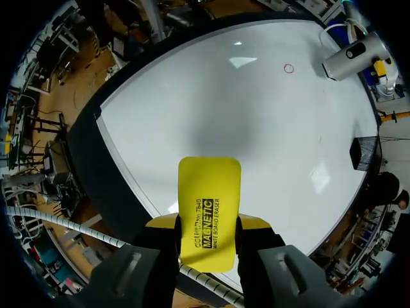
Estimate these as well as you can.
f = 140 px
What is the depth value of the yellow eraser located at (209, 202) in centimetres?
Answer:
It's about 9.1 centimeters away.
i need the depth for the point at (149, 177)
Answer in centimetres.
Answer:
20.2 centimeters, roughly.
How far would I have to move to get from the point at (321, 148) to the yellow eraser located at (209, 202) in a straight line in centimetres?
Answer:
approx 26.6 centimeters
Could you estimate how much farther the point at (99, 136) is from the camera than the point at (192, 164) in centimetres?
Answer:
Around 10.4 centimeters, I think.
